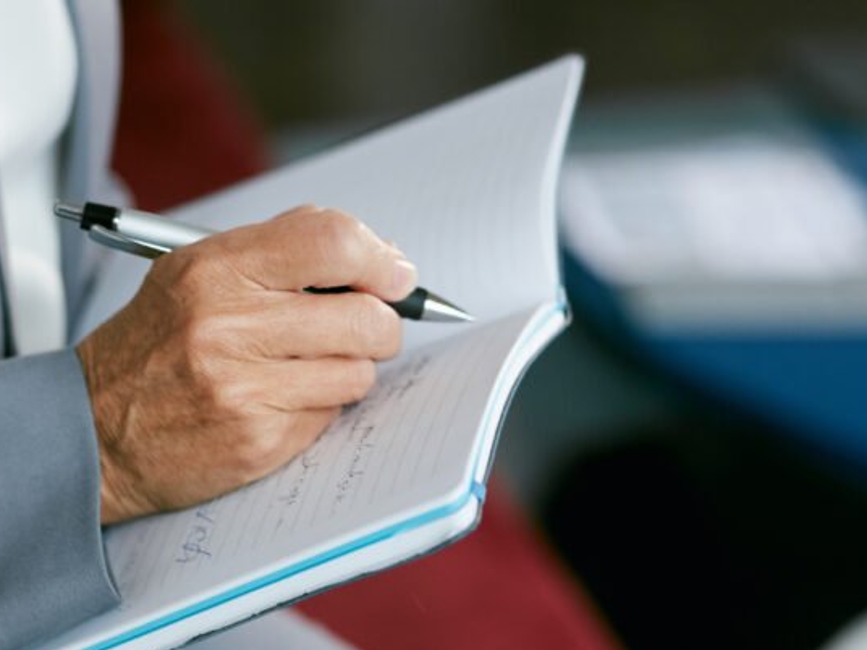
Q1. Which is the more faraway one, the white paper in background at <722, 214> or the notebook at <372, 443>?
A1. The white paper in background is farther.

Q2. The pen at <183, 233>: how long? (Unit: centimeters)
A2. Roughly 13.2 cm at its longest.

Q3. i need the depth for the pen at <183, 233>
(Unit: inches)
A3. 33.1 in, roughly.

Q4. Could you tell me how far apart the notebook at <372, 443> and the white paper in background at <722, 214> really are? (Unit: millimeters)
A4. My estimate is 1009 mm.

